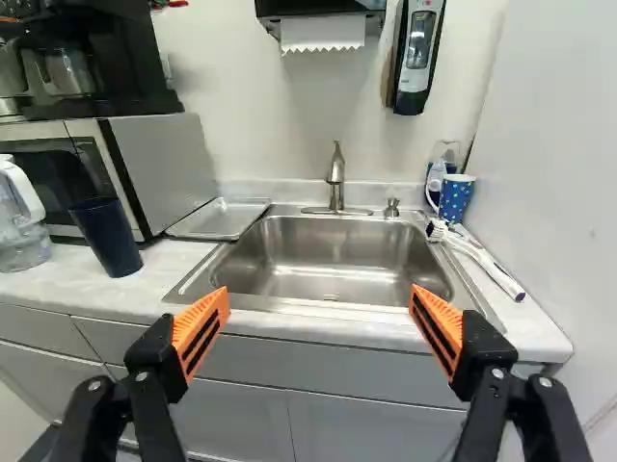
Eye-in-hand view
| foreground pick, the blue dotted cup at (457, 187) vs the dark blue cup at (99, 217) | the dark blue cup |
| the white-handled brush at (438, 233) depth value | 23.9 inches |
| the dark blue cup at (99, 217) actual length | 7.1 inches |
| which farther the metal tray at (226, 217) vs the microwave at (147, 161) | the metal tray |
